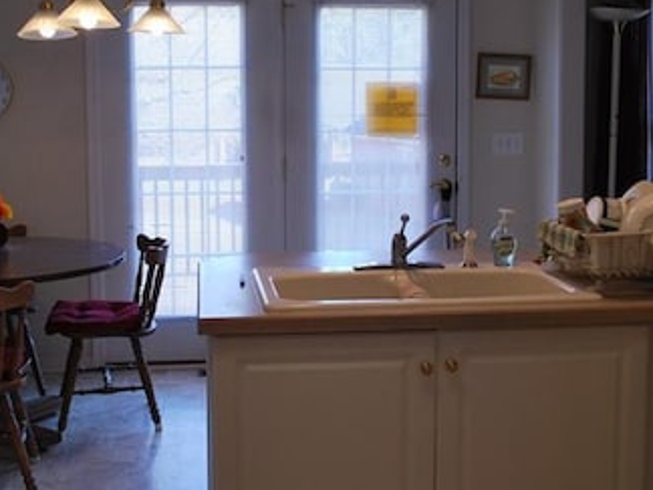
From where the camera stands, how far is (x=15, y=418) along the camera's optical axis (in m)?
3.55

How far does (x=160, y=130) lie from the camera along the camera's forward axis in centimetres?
475

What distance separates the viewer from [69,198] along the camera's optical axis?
475cm

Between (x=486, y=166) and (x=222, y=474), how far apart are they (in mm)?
3058

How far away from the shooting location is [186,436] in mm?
3956

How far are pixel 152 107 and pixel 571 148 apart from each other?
207 cm

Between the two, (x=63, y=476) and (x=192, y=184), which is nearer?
(x=63, y=476)

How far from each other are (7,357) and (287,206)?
187 cm

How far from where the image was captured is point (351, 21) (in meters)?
4.78

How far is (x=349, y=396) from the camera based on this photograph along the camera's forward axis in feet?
7.55

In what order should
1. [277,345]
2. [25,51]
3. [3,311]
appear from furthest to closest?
[25,51], [3,311], [277,345]

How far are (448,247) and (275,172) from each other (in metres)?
0.95

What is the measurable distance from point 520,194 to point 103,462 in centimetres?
254

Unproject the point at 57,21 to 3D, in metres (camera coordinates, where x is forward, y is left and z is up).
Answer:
(3.44, 0.98, 0.82)

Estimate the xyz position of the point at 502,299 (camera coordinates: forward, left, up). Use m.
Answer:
(2.39, -0.43, -0.13)

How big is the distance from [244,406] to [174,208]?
2683 mm

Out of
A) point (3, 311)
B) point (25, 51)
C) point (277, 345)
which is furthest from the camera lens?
point (25, 51)

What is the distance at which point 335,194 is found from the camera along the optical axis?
4899 millimetres

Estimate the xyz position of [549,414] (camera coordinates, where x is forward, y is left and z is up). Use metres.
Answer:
(2.38, -0.54, -0.41)

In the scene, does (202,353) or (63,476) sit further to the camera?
(202,353)

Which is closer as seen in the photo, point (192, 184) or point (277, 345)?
point (277, 345)

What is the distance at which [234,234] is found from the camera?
4.87 meters

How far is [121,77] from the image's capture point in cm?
468
